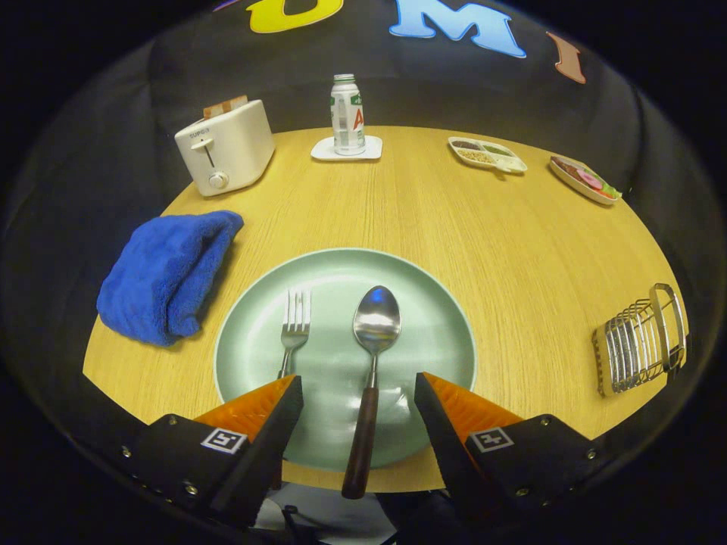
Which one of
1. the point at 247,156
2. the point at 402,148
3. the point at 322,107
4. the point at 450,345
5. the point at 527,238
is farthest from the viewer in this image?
the point at 322,107

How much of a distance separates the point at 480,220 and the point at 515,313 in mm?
155

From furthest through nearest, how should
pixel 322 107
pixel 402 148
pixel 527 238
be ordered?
pixel 322 107 > pixel 402 148 > pixel 527 238

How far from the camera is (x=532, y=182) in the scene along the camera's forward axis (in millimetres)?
375

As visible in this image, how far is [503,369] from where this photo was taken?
0.180m

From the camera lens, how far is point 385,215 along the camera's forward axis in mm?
306

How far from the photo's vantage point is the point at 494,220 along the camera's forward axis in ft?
0.981

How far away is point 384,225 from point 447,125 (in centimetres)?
51.2

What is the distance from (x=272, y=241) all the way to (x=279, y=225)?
3.2 centimetres

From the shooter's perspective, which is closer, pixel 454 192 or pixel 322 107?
pixel 454 192

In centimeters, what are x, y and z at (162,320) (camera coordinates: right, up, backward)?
(-17.9, -4.8, -15.7)

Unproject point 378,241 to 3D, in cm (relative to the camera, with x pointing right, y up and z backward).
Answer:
(1.7, 4.0, -27.7)

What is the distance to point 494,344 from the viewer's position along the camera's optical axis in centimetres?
19.6

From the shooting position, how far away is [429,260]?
26.0 centimetres

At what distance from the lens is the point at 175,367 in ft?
0.588

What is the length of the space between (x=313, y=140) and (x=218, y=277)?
0.435 m

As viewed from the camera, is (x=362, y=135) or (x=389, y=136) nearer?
(x=362, y=135)

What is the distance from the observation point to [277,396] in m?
0.110

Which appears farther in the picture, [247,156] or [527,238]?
[247,156]

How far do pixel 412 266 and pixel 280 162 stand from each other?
38.3 cm

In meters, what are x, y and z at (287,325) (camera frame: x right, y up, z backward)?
(-0.067, -0.053, -0.203)

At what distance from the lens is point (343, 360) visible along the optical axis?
18.8 centimetres

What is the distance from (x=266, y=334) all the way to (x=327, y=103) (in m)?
0.639
